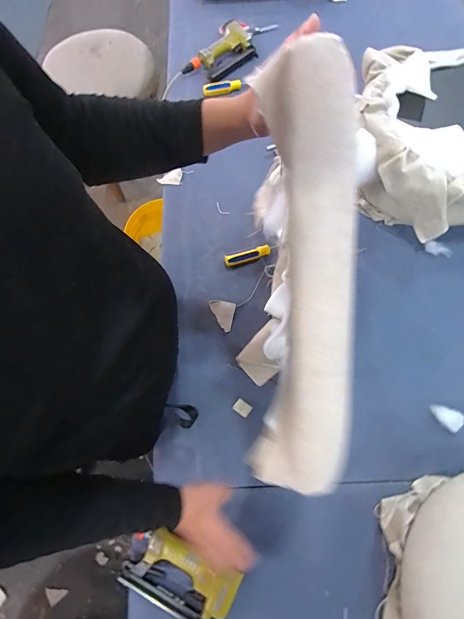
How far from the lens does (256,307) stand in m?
0.778

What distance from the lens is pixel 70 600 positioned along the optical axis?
1.194 metres

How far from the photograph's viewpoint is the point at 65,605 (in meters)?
1.188

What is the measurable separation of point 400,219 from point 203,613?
0.915 m

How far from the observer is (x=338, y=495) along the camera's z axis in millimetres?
642

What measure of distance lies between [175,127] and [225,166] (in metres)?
0.522

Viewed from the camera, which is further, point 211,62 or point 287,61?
point 211,62

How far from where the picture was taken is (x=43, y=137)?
298mm

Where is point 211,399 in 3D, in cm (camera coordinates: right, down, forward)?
(-4.3, 19.2, 70.1)

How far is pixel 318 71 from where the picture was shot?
279 mm

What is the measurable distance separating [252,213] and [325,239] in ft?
1.838

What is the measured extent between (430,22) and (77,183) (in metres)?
1.531

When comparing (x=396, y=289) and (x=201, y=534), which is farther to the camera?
(x=396, y=289)

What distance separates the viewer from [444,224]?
0.734 m

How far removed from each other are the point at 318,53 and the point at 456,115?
28.78 inches

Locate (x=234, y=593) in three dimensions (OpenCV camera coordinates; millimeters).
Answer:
(4, 477, 557)

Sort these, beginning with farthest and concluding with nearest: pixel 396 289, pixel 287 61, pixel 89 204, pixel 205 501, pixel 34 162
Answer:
pixel 396 289, pixel 205 501, pixel 89 204, pixel 34 162, pixel 287 61

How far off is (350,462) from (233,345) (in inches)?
13.19

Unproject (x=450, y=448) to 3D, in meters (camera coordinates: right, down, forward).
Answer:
(0.441, 0.279, 0.666)

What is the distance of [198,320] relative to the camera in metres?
0.760

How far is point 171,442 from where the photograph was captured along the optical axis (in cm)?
66.8

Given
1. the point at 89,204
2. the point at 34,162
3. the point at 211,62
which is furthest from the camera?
the point at 211,62

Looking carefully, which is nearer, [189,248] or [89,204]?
[89,204]
